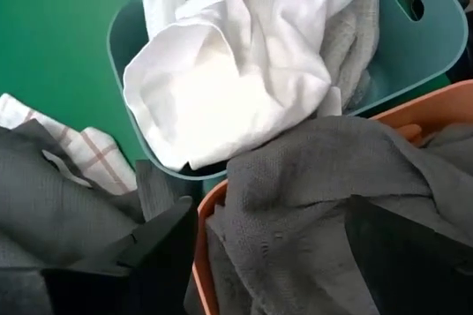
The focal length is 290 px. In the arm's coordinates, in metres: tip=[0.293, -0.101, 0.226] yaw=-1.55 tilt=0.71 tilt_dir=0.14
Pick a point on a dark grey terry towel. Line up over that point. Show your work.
Dark grey terry towel: at (330, 203)
Where the gripper would land: (273, 234)
Gap right in the picture ≈ 0.039 m
Gap up in the picture ≈ 0.020 m
Picture right, in the arm's axes = (cos(yaw), sin(yaw)) = (cos(-1.55), sin(-1.55)) = (0.021, -1.000)
Picture up, in the arm's axes = (-sin(yaw), cos(yaw)) = (1.000, 0.021)
Move = gap right × picture right + gap up × picture up = 0.039 × (0.021, -1.000) + 0.020 × (1.000, 0.021) = (0.021, -0.039) m
New position = tip + move = (0.293, -0.101) + (0.021, -0.039) = (0.314, -0.140) m
Distance to move = √(0.021² + (-0.039)²) = 0.044 m
Lined up already (within 0.02 m)? 0.044 ≥ 0.02, so no
